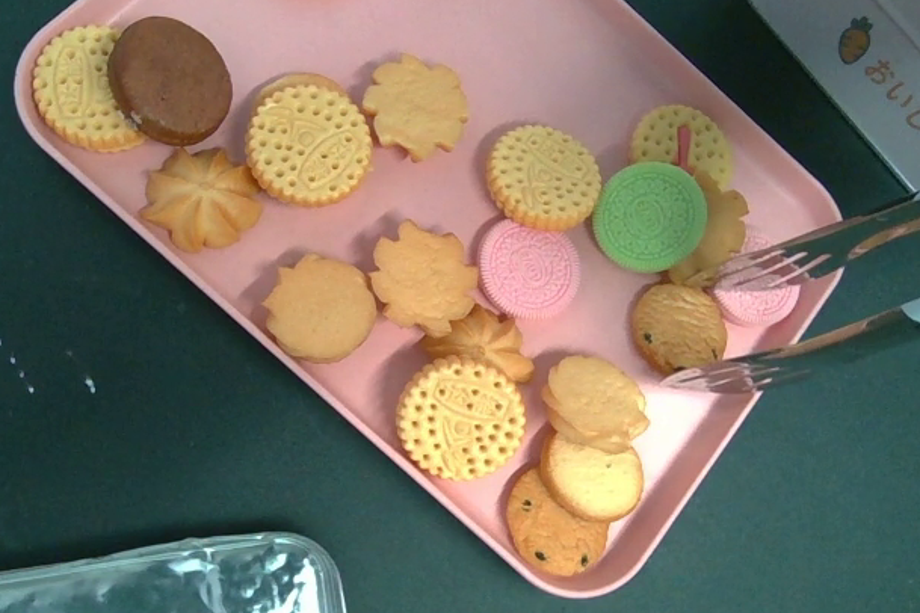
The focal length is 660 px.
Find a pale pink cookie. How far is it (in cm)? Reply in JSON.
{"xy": [529, 266], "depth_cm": 26.7}
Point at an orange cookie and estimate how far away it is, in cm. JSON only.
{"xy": [423, 278], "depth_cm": 25.1}
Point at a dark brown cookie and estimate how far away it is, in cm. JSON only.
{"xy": [169, 74], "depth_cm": 23.4}
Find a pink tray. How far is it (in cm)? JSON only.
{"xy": [565, 65], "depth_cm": 29.1}
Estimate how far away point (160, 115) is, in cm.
23.1
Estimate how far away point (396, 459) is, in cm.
24.0
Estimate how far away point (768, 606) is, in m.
0.271
